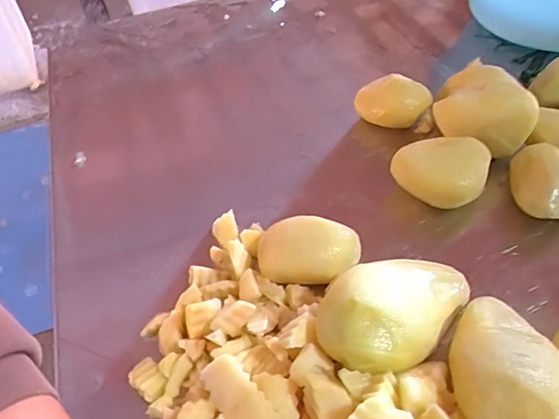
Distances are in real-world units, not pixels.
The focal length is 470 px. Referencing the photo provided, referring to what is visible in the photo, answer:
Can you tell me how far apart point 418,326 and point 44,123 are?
1.803 metres

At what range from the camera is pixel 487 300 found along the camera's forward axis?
326 mm

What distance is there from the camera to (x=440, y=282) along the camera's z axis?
33.5cm

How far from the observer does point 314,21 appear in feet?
4.950

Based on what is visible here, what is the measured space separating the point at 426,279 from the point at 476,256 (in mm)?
79

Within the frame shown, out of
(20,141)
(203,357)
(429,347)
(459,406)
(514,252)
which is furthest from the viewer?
(20,141)

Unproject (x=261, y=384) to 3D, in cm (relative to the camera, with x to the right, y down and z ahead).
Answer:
(-1.1, 10.9, 29.3)

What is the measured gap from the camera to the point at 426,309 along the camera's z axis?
1.013ft

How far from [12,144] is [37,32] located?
0.746 metres

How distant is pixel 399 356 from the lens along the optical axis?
0.937ft

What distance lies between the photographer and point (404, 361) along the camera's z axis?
289 mm

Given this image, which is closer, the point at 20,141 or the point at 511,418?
the point at 511,418

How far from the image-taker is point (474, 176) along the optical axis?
1.257 feet

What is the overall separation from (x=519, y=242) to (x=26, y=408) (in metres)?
0.360

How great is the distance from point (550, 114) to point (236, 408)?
357mm

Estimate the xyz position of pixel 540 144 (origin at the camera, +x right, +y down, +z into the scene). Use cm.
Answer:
(22.3, -5.6, 40.5)

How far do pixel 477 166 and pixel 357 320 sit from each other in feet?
0.593

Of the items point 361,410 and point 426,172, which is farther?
point 426,172

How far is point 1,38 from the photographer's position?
1744 mm

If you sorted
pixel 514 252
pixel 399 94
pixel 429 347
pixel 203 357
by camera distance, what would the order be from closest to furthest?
1. pixel 429 347
2. pixel 203 357
3. pixel 514 252
4. pixel 399 94

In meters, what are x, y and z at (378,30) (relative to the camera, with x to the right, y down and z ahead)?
(0.295, -0.531, 1.404)

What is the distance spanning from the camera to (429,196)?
1.312 ft

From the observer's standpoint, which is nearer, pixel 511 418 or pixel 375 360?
pixel 511 418
